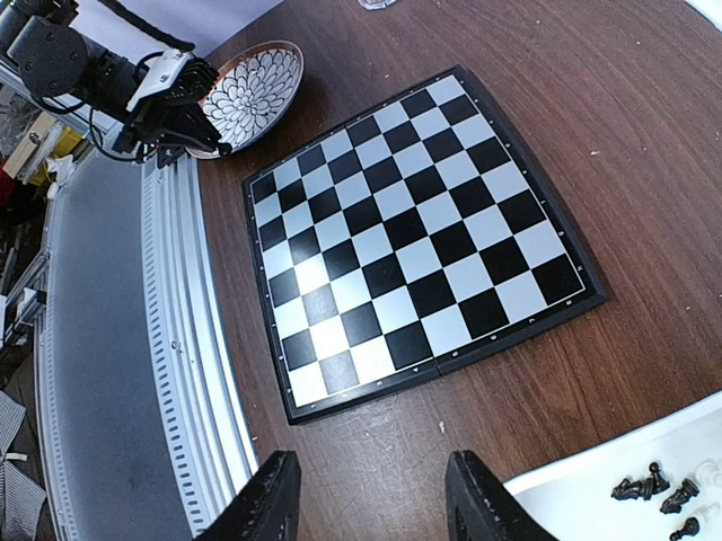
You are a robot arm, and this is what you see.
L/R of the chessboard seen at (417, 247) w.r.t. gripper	Right.
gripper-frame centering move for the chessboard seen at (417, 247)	4.0 cm to the right / 2.4 cm down.
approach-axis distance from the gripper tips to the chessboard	23.4 cm.
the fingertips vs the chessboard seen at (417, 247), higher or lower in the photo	Lower.
